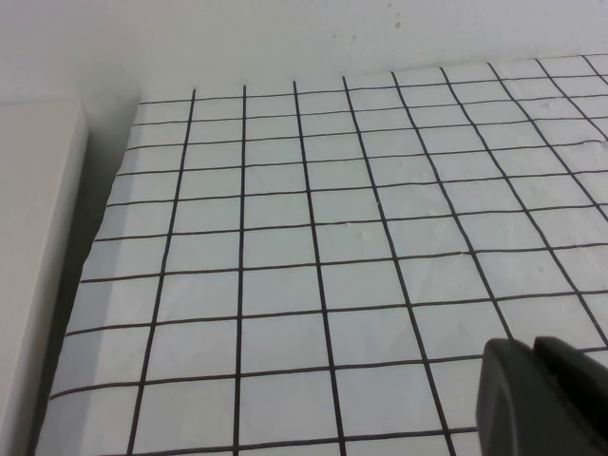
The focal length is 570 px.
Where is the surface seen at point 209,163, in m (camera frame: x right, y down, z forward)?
(-0.075, -0.060, 0.474)

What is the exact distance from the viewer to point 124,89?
0.570m

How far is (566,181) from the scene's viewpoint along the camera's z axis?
42.7 cm

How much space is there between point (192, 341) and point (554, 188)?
0.920 feet

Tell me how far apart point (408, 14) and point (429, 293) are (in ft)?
1.045

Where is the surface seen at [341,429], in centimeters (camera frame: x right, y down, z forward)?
(2.0, 9.5, 28.1)

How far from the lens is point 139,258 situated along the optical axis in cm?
38.7

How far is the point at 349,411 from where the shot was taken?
0.947 ft

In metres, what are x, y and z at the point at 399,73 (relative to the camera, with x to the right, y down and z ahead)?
(0.100, -0.164, 0.582)

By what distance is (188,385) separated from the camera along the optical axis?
306 mm

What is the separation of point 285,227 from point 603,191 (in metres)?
0.229

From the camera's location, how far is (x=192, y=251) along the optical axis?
39.0 cm

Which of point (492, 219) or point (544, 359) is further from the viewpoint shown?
point (492, 219)

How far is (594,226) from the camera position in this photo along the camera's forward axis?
0.387 metres

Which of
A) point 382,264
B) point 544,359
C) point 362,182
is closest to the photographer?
point 544,359

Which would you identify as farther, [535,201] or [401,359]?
[535,201]

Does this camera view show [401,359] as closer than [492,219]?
Yes

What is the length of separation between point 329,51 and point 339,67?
0.067 feet

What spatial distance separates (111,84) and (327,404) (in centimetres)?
41.1

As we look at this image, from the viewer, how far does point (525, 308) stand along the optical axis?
1.088 feet

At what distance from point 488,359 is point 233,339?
0.774ft

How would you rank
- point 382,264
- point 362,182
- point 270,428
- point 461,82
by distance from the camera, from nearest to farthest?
1. point 270,428
2. point 382,264
3. point 362,182
4. point 461,82

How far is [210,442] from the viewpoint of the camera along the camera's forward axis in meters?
0.281
